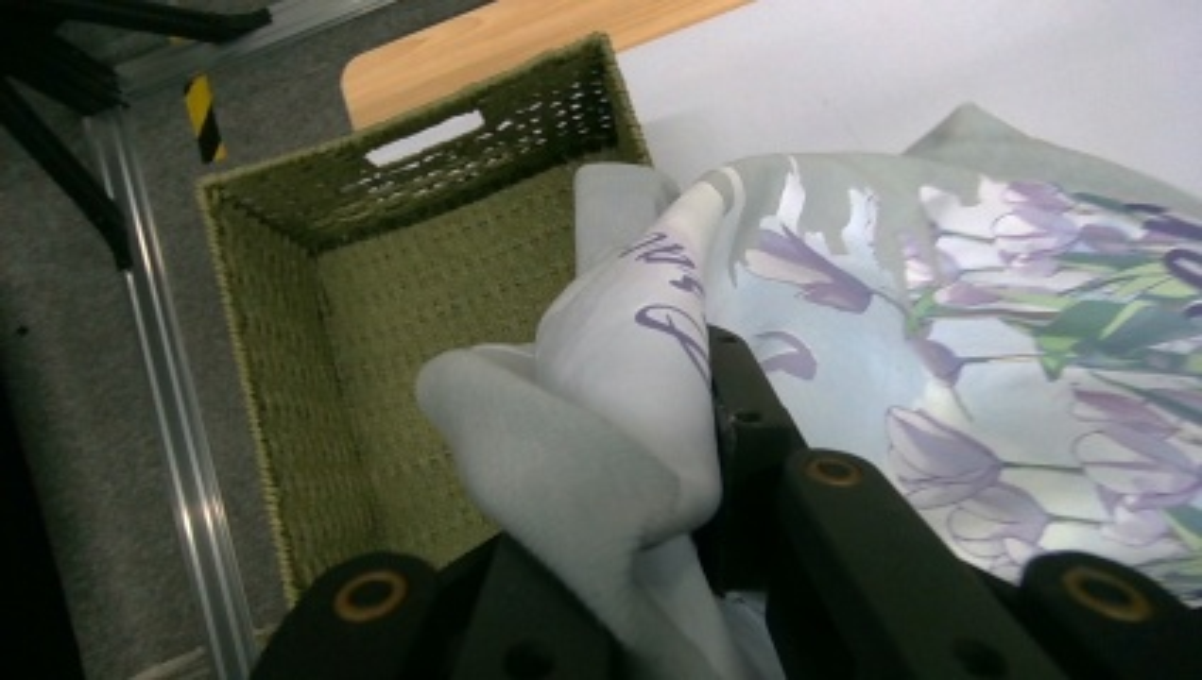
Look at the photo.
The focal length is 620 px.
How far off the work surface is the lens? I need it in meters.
0.438
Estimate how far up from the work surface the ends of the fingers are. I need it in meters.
0.324
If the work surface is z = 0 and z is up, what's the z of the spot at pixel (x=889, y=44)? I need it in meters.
0.000
